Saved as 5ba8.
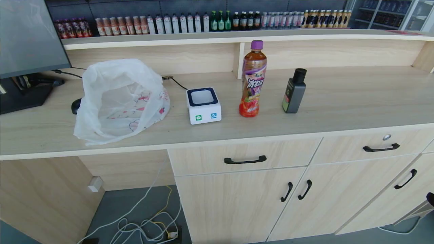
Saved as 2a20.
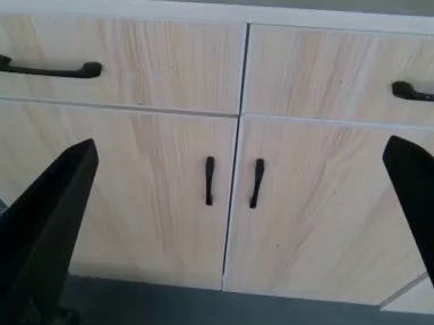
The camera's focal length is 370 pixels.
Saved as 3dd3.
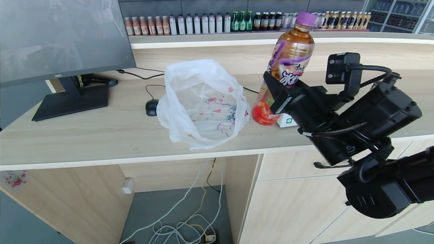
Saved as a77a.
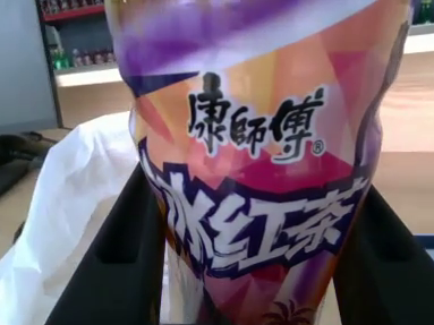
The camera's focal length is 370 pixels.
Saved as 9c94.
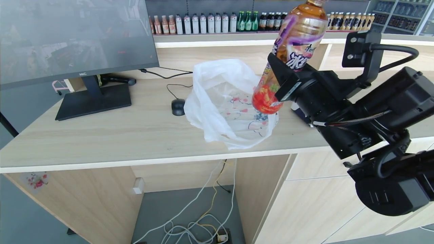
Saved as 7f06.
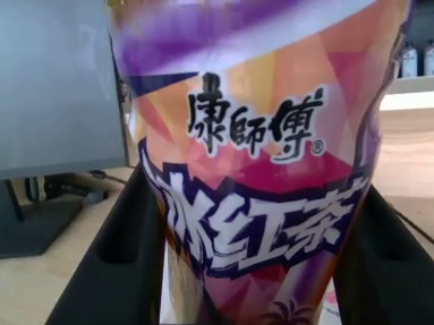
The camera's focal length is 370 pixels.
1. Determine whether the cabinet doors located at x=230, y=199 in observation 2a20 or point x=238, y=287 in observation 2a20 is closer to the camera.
cabinet doors located at x=230, y=199 in observation 2a20
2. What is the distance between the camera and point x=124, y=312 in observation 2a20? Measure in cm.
109.7
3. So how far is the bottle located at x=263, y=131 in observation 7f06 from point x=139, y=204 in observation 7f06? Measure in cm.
4.5
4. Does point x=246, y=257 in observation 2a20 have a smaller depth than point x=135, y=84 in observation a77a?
No
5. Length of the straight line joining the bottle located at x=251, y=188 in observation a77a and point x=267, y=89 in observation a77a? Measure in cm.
1.9
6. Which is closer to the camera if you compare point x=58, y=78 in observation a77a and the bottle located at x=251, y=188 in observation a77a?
bottle located at x=251, y=188 in observation a77a
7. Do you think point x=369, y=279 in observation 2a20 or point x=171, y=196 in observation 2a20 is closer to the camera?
point x=171, y=196 in observation 2a20
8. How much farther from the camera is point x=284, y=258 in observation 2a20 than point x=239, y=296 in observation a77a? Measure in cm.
80.4
